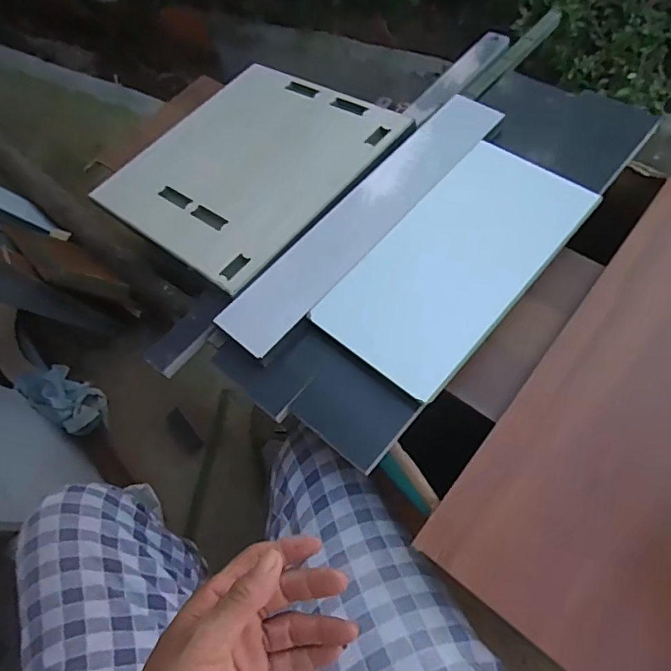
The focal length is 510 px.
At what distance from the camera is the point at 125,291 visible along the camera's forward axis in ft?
3.784

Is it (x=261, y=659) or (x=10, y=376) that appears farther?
(x=10, y=376)

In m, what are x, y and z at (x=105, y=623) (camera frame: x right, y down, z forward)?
(-0.198, 0.247, 0.439)

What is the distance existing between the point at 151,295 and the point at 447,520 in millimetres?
968

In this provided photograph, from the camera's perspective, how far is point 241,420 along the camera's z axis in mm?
1056

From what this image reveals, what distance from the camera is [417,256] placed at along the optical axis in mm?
530

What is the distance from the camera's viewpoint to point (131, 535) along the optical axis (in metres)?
0.512

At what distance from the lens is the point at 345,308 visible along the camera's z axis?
0.509 meters

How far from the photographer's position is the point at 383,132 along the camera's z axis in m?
0.616

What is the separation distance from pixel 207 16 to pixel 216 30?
0.050 meters

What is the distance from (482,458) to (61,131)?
1.541 m

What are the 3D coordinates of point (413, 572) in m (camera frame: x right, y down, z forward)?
(0.066, 0.201, 0.434)

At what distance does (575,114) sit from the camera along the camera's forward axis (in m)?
0.627

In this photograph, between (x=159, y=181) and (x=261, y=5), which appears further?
(x=261, y=5)

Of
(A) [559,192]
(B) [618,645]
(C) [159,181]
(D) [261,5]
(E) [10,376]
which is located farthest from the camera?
(D) [261,5]

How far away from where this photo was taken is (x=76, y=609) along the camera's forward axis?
1.456 ft

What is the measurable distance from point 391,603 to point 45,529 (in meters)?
0.333

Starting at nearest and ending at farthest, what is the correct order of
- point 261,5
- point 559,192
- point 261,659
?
1. point 261,659
2. point 559,192
3. point 261,5

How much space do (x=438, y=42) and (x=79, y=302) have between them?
1390 mm

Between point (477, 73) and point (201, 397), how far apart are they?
30.28 inches

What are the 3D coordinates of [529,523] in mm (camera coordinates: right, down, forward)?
(159, 154, 418)

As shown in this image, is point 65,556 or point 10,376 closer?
point 65,556

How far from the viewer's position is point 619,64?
52.05 inches
